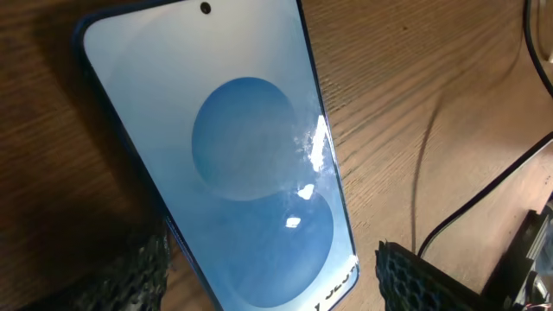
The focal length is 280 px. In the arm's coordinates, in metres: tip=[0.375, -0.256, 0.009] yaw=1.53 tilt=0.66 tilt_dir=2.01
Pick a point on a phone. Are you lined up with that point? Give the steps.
Phone: at (199, 66)
Going straight down, the gripper lands at: (248, 235)
Gap right in the picture: about -0.019 m
Gap up in the picture: about 0.061 m
Picture right, in the arm's axes = (cos(yaw), sin(yaw)) = (cos(1.53), sin(1.53)) = (0.041, 0.999)
Picture up, in the arm's axes = (-sin(yaw), cos(yaw)) = (-0.999, 0.041)
Move = gap right * picture right + gap up * picture up = -0.019 * (0.041, 0.999) + 0.061 * (-0.999, 0.041) = (-0.062, -0.016) m
New position = tip + move = (0.375, -0.256) + (-0.062, -0.016) = (0.313, -0.272) m
Length of the move = sqrt((-0.062)^2 + (-0.016)^2) = 0.064 m
Lined up (within 0.02 m)? 0.064 >= 0.02, so no
